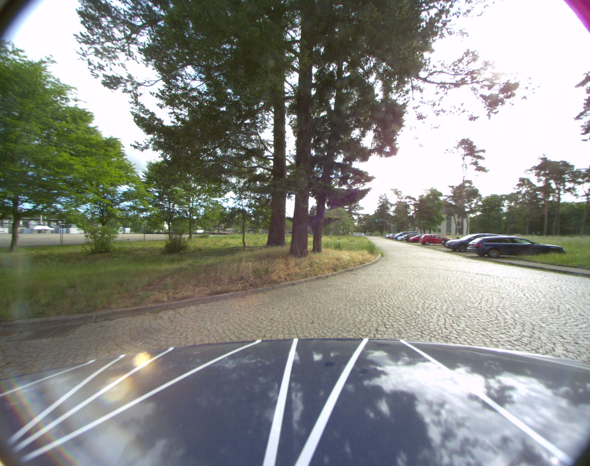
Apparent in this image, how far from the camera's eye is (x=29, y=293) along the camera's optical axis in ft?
15.3

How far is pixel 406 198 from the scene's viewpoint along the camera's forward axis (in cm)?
6869

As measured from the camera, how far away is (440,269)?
31.3 feet

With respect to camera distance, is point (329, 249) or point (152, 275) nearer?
point (152, 275)

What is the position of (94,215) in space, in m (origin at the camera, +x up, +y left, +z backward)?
(1.57, 16.31, -16.78)

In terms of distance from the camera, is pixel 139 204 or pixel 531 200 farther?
pixel 531 200

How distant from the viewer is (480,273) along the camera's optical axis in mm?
8842

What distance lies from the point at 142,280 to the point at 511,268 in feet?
54.3

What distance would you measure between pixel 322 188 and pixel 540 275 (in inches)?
393

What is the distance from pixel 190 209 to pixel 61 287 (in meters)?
21.4

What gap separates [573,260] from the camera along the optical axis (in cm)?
1022

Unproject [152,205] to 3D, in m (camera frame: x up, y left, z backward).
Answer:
(3.26, 15.71, -22.67)

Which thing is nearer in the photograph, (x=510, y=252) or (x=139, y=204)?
(x=510, y=252)

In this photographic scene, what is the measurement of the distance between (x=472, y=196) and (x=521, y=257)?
2649 inches

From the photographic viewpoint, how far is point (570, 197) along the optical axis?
165 ft

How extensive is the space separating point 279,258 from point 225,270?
262cm

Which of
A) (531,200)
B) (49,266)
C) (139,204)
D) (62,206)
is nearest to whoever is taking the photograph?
(49,266)

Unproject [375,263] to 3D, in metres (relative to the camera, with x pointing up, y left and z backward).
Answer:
(-1.57, -4.49, -11.67)

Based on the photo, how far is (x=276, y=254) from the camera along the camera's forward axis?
1008 cm

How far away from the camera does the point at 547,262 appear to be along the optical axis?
36.4ft

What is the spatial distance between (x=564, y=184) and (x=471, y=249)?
62.3 meters

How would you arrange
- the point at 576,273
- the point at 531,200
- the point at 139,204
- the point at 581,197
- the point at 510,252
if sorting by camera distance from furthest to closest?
the point at 531,200, the point at 581,197, the point at 139,204, the point at 510,252, the point at 576,273

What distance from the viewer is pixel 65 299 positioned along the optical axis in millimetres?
4548
